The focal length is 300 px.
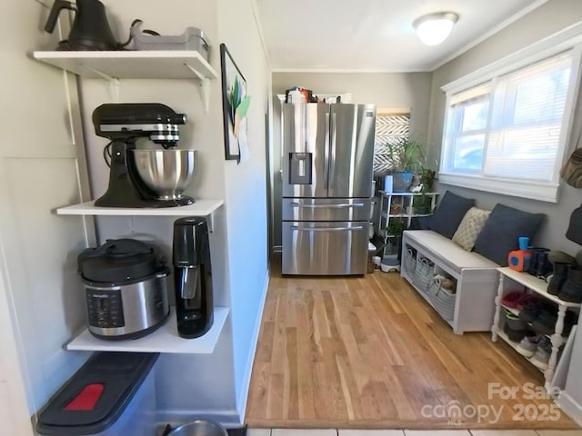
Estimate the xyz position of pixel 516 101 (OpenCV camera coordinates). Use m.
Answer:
(1.84, -0.95, 2.42)

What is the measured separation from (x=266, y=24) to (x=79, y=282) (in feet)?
7.47

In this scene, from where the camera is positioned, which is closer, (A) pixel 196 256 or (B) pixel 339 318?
(A) pixel 196 256

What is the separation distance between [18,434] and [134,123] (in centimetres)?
109

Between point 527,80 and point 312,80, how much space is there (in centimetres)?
218

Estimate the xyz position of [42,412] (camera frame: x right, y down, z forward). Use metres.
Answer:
(-0.82, 0.65, 0.98)

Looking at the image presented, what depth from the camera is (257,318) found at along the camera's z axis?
2.33 m

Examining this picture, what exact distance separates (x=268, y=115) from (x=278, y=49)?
73 cm

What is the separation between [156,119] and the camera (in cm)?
105

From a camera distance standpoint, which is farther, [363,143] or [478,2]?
[363,143]

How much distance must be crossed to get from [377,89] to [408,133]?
676mm

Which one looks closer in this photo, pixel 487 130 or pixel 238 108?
pixel 238 108

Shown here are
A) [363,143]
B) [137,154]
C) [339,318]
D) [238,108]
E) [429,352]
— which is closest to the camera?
[137,154]

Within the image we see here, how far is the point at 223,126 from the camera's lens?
1210 mm

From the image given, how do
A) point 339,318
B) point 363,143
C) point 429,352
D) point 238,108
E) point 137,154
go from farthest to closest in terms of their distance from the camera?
point 363,143 > point 339,318 > point 429,352 > point 238,108 > point 137,154

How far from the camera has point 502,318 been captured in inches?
84.8

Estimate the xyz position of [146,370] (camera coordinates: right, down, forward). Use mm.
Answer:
(-573, 605, 1179)

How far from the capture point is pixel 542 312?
183 centimetres

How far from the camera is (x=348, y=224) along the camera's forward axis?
3.22m

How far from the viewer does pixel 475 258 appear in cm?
238

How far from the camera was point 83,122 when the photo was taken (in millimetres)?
1198

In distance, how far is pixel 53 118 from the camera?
41.4 inches

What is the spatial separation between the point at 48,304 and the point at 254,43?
6.57ft
